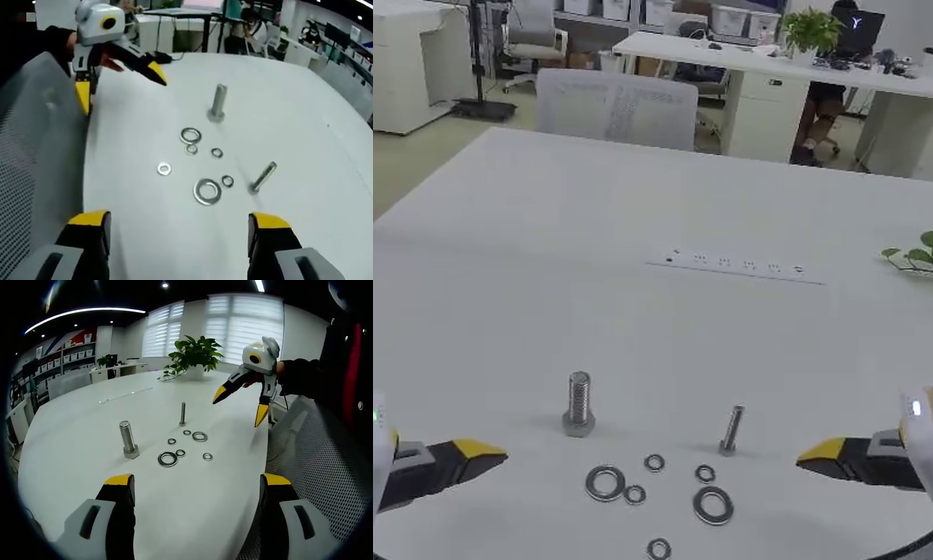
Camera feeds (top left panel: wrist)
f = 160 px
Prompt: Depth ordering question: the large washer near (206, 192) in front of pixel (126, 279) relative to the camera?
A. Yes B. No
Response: B. No

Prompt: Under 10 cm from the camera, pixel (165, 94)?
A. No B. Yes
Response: A. No

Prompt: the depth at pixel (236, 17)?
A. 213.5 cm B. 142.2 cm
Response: B. 142.2 cm

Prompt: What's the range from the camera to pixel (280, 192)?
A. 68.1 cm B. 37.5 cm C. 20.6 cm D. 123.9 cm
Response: C. 20.6 cm

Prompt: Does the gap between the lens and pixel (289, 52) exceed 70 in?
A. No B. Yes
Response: B. Yes

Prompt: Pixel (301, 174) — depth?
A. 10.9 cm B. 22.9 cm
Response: B. 22.9 cm

